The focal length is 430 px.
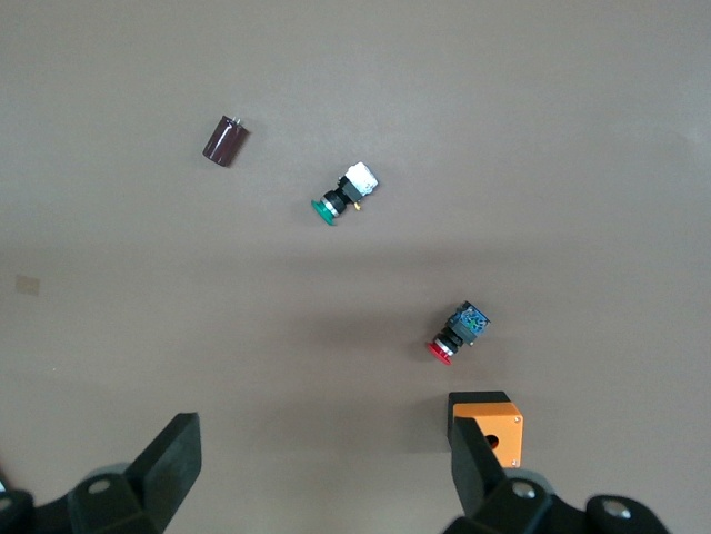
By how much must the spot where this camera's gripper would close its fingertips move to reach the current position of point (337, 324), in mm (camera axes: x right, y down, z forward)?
(-16, 12, 391)

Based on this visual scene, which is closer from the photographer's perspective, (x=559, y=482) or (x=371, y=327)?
(x=371, y=327)

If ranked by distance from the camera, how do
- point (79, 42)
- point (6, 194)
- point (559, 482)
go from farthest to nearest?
point (559, 482) > point (6, 194) > point (79, 42)

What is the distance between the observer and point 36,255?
53.8 cm

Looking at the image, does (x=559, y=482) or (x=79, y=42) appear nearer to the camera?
(x=79, y=42)

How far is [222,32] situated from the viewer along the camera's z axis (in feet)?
1.597

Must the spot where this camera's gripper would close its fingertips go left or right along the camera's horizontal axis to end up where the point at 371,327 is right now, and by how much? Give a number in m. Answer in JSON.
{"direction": "right", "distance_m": 0.028}

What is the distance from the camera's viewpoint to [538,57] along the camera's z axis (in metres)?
0.491

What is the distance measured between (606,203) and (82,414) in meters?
0.738

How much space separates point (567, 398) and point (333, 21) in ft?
1.828

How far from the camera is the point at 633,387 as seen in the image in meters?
0.571

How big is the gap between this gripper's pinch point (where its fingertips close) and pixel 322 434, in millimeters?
455

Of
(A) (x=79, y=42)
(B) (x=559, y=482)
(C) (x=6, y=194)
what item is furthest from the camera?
(B) (x=559, y=482)

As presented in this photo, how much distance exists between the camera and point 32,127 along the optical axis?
0.507 metres

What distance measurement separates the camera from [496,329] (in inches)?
21.88

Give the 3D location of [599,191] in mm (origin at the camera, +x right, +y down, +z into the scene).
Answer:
(294, -94, 521)

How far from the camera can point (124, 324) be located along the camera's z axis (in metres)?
0.556

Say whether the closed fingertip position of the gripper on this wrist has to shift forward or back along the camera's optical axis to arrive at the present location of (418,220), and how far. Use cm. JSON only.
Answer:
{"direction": "forward", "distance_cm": 36.5}

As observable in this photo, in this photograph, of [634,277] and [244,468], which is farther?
[244,468]

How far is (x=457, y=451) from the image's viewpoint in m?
0.142

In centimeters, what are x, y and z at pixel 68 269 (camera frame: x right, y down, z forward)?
(-36.9, 0.1, 54.1)

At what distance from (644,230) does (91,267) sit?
69.7 cm

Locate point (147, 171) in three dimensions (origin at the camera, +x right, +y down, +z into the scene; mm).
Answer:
(-256, -117, 517)

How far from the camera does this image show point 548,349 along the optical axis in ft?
1.841

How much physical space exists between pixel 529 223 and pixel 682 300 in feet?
0.752

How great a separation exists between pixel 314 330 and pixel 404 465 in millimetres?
231

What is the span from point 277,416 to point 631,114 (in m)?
0.583
